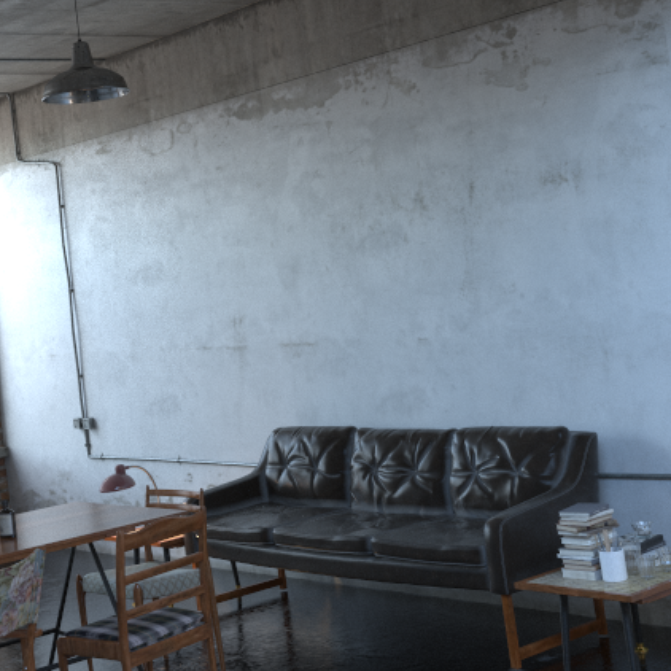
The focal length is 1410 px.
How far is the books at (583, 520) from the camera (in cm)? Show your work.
Edge pixels: (558, 520), (615, 523)
True span ≈ 26.7 cm
Apparent span = √((615 - 558)² + (523 - 520)²) = 57 px
Depth = focal length · true span / apparent span = 1410 · 26.7 / 57 = 660.5 cm
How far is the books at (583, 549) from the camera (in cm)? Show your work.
Edge pixels: (561, 547), (602, 550)
True span ≈ 19.8 cm
Apparent span = √((602 - 561)² + (550 - 547)²) = 41 px
Depth = focal length · true span / apparent span = 1410 · 19.8 / 41 = 680.9 cm
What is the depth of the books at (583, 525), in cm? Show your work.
Edge pixels: (557, 529), (616, 522)
True span ≈ 28.1 cm
Apparent span = √((616 - 557)² + (529 - 522)²) = 59 px
Depth = focal length · true span / apparent span = 1410 · 28.1 / 59 = 671.5 cm
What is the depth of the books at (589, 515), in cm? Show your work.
Edge pixels: (560, 511), (612, 516)
True span ≈ 24.9 cm
Apparent span = √((612 - 560)² + (516 - 511)²) = 52 px
Depth = focal length · true span / apparent span = 1410 · 24.9 / 52 = 675.2 cm
